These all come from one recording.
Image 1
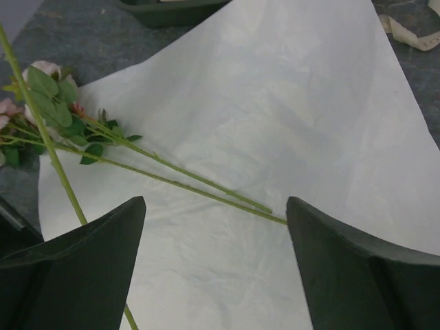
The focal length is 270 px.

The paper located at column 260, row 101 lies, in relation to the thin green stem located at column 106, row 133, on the right side of it in the image.
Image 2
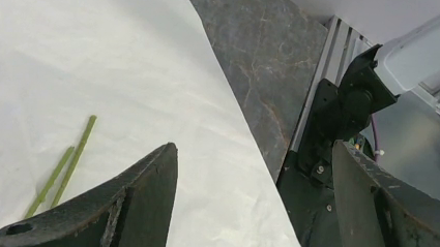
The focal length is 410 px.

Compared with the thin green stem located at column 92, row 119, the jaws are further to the right in the image.
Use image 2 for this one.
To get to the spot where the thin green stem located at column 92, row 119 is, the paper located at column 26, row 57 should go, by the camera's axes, 7.1 cm right, 6.7 cm down and 0.4 cm forward.
